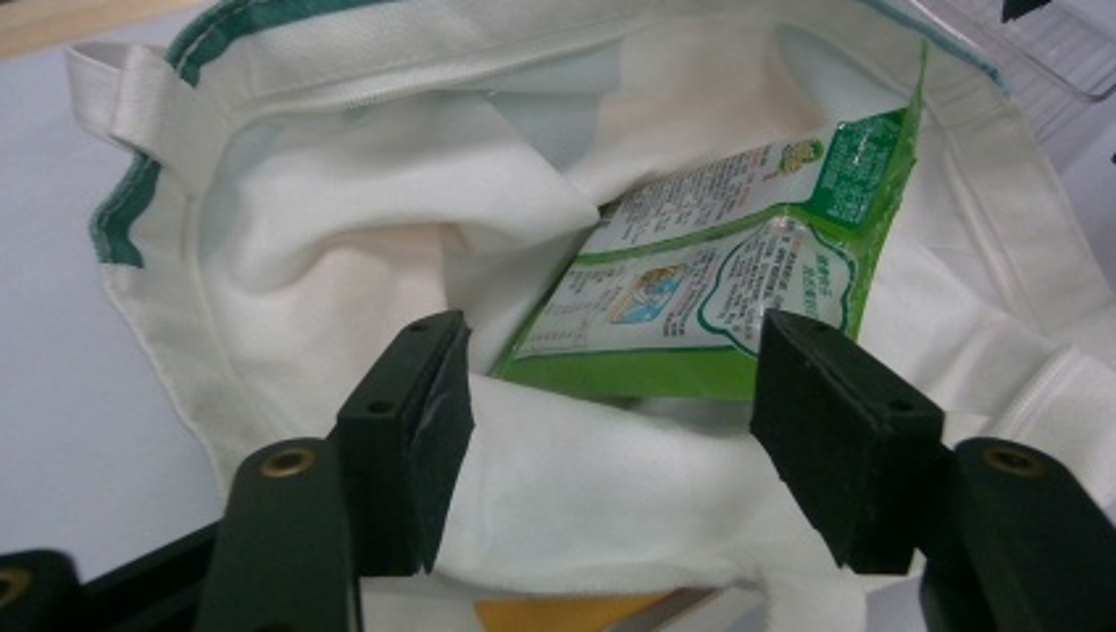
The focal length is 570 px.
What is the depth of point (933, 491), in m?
0.070
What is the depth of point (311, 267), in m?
0.171
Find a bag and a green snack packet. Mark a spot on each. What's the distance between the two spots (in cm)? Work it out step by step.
Bag: pixel (388, 146), depth ≈ 18.9 cm
Green snack packet: pixel (748, 235), depth ≈ 17.2 cm
Gap across the image ≈ 11.8 cm
Depth gap = 18.9 − 17.2 = 1.7 cm
Straight-line distance = √(gap across the image² + depth gap²) = √(11.8² + 1.7²) = 11.9 cm
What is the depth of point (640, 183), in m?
0.242
